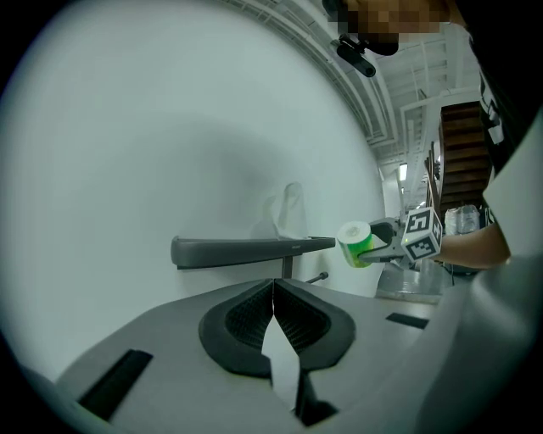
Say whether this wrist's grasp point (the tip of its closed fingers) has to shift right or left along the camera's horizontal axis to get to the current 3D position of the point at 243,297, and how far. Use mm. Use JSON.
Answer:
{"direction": "left", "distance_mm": 26}

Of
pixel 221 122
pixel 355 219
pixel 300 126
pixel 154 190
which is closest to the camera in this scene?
pixel 154 190

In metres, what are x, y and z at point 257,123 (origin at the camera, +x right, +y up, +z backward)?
(-0.034, 0.223, -0.264)

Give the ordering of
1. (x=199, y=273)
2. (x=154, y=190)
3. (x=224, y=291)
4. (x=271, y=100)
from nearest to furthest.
(x=224, y=291)
(x=154, y=190)
(x=199, y=273)
(x=271, y=100)

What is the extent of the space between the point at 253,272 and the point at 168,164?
0.237 metres

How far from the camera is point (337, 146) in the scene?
1.892 feet

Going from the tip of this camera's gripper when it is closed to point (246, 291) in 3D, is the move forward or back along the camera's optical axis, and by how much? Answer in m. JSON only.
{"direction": "back", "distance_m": 0.027}

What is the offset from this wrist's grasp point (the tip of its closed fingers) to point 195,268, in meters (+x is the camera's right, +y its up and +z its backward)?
(-0.124, -0.025, -0.061)

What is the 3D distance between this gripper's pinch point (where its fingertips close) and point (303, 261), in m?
0.246

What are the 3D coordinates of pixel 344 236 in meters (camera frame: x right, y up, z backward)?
(0.192, -0.053, -0.309)

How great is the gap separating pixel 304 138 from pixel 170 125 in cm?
37.5

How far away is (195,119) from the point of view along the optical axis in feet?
0.583

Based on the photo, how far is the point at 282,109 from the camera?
329 mm

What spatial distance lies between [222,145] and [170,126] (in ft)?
0.322

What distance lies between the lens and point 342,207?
523mm

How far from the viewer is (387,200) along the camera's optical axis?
97.84 inches

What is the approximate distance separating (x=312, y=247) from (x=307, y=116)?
502 millimetres

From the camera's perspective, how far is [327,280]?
1.367ft

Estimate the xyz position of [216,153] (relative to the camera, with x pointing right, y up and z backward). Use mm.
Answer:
(-98, 112, -204)

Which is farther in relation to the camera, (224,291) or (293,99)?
(293,99)

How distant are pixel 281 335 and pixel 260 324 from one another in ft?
0.933

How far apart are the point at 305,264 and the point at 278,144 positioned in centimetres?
33.2

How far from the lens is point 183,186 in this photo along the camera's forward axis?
0.555 ft

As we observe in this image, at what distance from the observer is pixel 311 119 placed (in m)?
0.439

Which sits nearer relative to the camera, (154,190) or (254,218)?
(154,190)

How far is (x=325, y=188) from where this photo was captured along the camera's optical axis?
43.3 centimetres

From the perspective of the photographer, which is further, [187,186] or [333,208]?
[333,208]
